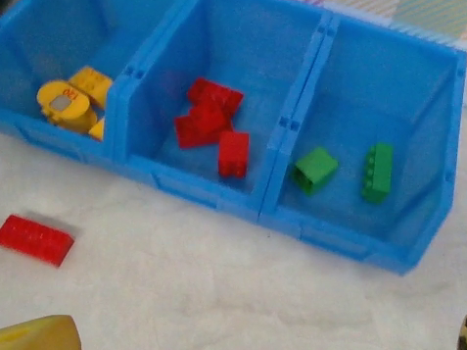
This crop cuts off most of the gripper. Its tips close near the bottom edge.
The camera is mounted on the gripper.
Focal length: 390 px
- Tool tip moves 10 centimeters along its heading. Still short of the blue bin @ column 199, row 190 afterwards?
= yep
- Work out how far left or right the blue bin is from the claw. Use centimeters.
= left: 6.4
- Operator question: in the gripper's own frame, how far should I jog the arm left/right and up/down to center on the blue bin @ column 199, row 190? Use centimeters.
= left: 6.4 / down: 9.3
